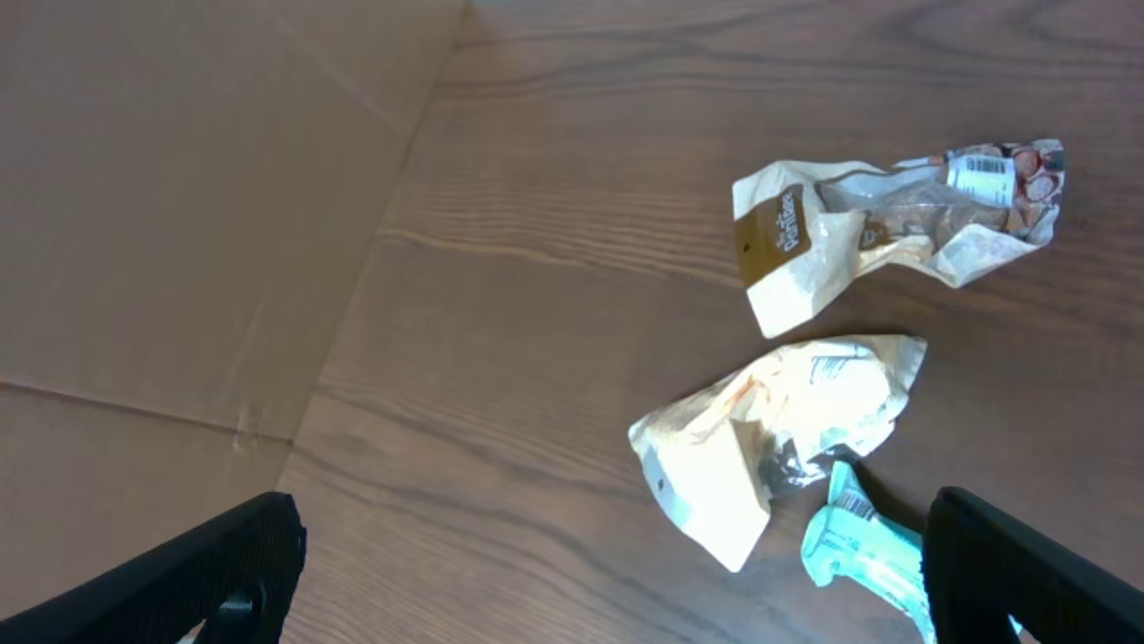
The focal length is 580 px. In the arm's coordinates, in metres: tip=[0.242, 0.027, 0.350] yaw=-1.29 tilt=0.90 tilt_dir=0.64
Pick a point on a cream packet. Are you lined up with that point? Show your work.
Cream packet: at (948, 215)
Spot straight below the gripper: (783, 542)
Gap right in the picture: about 0.132 m
Gap up in the picture: about 0.202 m
Picture right, in the arm's axes = (cos(yaw), sin(yaw)) = (cos(-1.29), sin(-1.29)) = (0.277, -0.961)
Picture up, in the arm's axes = (-sin(yaw), cos(yaw)) = (0.961, 0.277)
Move = gap right * picture right + gap up * picture up = 0.132 * (0.277, -0.961) + 0.202 * (0.961, 0.277) = (0.231, -0.071) m
New position = tip + move = (0.242, 0.027) + (0.231, -0.071) = (0.473, -0.044) m
Distance to move = sqrt(0.231^2 + (-0.071)^2) = 0.242 m
Lined up (within 0.02 m)? 0.242 >= 0.02, so no
